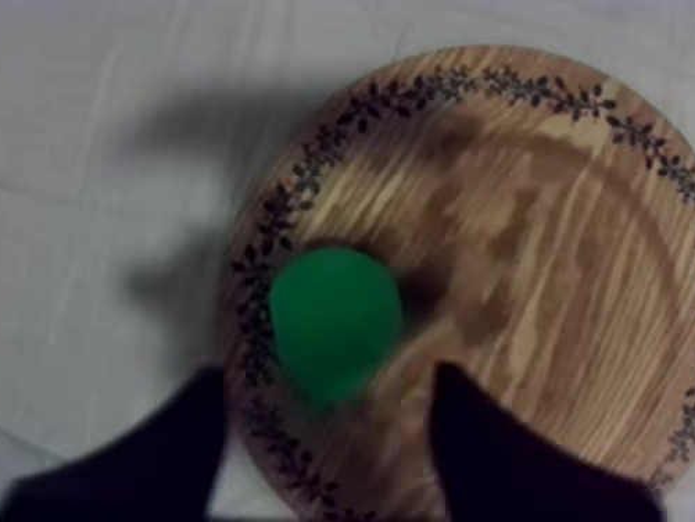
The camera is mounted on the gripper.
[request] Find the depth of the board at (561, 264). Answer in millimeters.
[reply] Approx. 276 millimeters.
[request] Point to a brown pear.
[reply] This photo doesn't show any brown pear.
